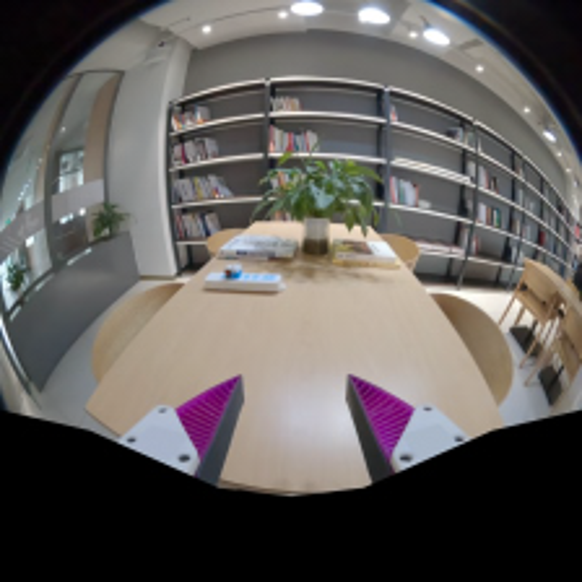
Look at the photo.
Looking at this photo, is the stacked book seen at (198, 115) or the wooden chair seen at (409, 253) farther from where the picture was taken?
The stacked book, it's more distant.
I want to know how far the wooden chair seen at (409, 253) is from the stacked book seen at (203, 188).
About 197.5 centimetres apart.
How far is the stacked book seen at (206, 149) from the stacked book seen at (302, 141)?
Close to 94.6 centimetres.
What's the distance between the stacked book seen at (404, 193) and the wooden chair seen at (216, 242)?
Around 180.6 centimetres.
